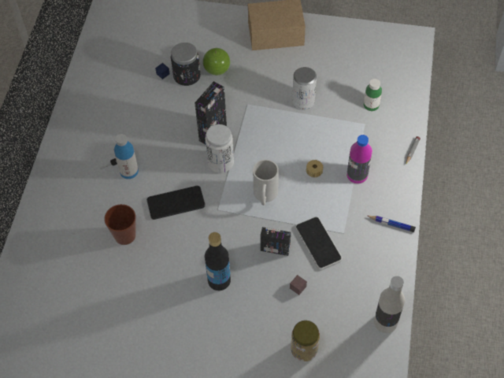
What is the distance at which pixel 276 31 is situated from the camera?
2.624 m

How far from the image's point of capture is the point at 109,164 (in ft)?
8.093

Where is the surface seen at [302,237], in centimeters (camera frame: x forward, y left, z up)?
(232.6, -13.5, -12.9)

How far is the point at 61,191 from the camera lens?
2.425 metres

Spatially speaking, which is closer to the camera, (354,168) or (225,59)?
(354,168)

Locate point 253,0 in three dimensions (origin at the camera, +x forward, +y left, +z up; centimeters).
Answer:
(362.6, -0.8, 78.0)

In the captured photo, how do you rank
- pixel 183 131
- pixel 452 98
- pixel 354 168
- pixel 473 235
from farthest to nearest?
pixel 452 98 → pixel 473 235 → pixel 183 131 → pixel 354 168

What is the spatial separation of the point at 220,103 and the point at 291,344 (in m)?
0.703

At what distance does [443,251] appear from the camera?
9.827ft

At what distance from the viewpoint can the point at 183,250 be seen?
2.322 metres

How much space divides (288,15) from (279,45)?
0.096 metres

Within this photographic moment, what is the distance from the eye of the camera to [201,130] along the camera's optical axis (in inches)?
96.35

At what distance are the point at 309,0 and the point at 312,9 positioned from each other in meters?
0.050

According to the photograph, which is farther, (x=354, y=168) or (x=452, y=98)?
(x=452, y=98)

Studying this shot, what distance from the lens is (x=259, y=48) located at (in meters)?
2.678

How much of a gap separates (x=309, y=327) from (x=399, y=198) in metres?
0.513

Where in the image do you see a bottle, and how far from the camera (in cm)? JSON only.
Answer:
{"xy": [125, 157], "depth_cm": 235.5}

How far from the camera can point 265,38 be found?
2.642 meters
